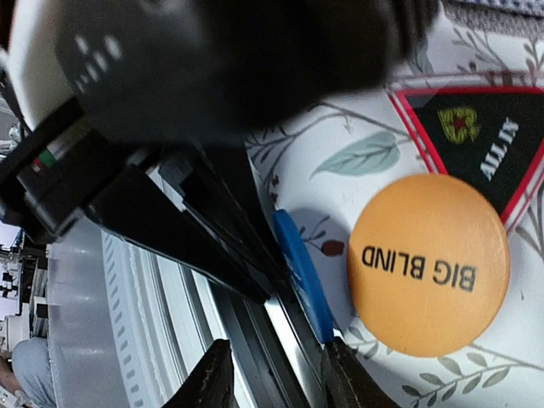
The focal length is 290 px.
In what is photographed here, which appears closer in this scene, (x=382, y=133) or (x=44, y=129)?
(x=44, y=129)

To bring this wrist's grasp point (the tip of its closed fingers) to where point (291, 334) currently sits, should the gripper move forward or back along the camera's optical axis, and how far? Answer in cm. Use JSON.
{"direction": "forward", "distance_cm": 2.1}

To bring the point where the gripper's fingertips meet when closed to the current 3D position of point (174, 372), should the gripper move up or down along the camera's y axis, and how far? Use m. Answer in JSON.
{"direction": "down", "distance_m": 0.039}

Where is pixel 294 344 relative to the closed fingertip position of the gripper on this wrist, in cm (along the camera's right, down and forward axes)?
(0.8, 0.7, 1.9)

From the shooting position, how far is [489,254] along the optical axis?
5.2 centimetres

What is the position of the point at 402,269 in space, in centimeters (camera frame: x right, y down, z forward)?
(3.4, 1.8, 7.0)

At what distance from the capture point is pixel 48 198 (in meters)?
0.06

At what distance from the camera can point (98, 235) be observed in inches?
9.88

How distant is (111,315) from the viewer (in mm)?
194

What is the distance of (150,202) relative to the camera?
0.08 metres

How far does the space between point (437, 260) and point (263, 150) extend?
0.09 metres

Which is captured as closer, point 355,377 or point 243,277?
point 355,377

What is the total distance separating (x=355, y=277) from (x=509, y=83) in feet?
0.25

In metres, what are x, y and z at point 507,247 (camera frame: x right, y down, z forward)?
(0.052, 0.010, 0.049)

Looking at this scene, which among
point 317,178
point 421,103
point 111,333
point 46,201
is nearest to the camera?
point 46,201

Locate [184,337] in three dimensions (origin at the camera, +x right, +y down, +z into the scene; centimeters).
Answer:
(-4.5, 6.9, 13.2)

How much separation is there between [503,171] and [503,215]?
0.01 m

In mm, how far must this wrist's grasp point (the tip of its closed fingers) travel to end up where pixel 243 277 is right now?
30

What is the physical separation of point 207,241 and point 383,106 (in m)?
0.08

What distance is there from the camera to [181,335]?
13.5cm

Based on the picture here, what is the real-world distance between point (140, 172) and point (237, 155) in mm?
35

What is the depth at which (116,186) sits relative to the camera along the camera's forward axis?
71 mm

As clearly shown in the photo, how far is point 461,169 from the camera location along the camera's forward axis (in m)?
0.07

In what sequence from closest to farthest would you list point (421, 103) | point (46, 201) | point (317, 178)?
point (46, 201)
point (421, 103)
point (317, 178)

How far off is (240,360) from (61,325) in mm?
391

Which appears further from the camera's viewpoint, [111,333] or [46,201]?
[111,333]

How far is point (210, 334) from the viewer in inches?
4.79
